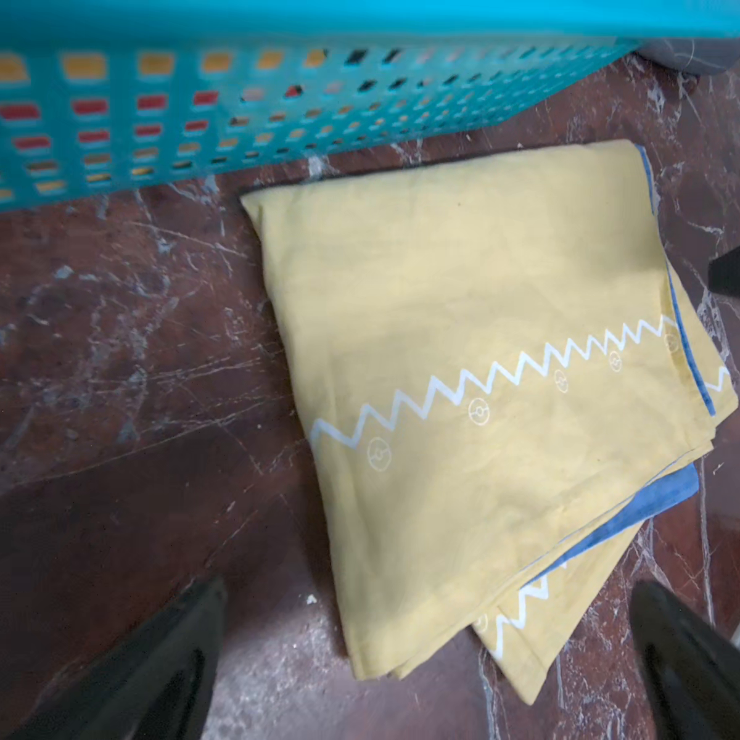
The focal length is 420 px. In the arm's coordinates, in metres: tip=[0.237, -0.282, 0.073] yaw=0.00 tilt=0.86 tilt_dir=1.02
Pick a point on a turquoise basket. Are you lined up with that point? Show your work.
Turquoise basket: pixel (0, 109)
Where the gripper would land if it went straight down: (348, 563)
Offset right in the image ≈ -0.084 m
Offset up in the image ≈ 0.081 m
Image right, in the arm's axes = (cos(yaw), sin(yaw)) = (cos(0.00), sin(0.00)) = (1.000, 0.000)
Image up, in the arm's axes = (-sin(yaw), cos(yaw)) = (0.000, 1.000)
Move = offset right × image right + offset up × image up = -0.084 × (1.000, 0.000) + 0.081 × (0.000, 1.000) = (-0.084, 0.081) m
Goal = tip + move = (0.237, -0.282) + (-0.084, 0.081) = (0.153, -0.201) m
Distance to move = √((-0.084)² + 0.081²) = 0.117 m
Lined up (within 0.02 m)? 0.117 ≥ 0.02, so no
